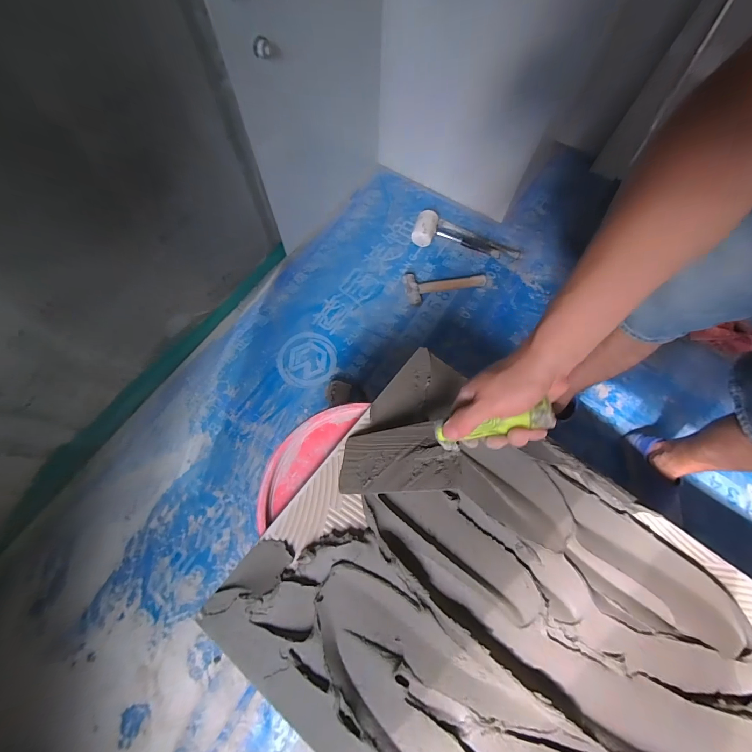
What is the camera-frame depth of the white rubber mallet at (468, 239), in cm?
109.0
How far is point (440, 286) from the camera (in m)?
1.029
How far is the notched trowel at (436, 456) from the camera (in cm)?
42.5
